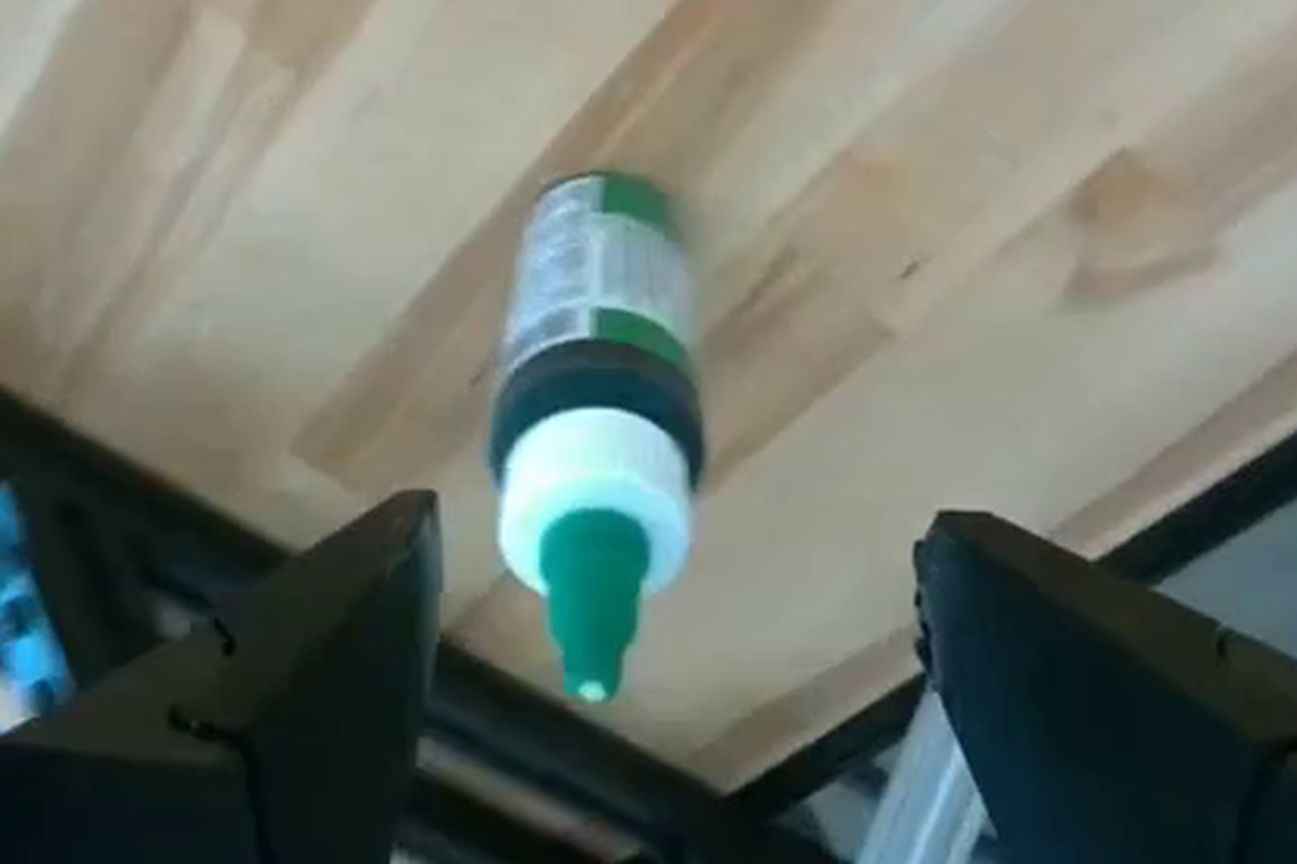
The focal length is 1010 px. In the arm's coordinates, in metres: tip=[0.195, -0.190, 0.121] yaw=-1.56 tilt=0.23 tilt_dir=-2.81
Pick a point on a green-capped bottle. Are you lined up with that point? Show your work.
Green-capped bottle: at (593, 419)
Spot straight below the gripper: (602, 139)
Error right in the picture ~ -0.007 m
Error up in the picture ~ -0.016 m
Picture right, in the arm's axes = (cos(yaw), sin(yaw)) = (cos(-1.56), sin(-1.56)) = (0.011, -1.000)
Picture up, in the arm's axes = (-sin(yaw), cos(yaw)) = (1.000, 0.011)
Move = error right * picture right + error up * picture up = -0.007 * (0.011, -1.000) + (-0.016) * (1.000, 0.011) = (-0.016, 0.007) m
New position = tip + move = (0.195, -0.190) + (-0.016, 0.007) = (0.179, -0.183) m
Length of the move = sqrt((-0.016)**2 + 0.007**2) = 0.017 m
Lined up (within 0.02 m)? 0.017 < 0.02, so yes
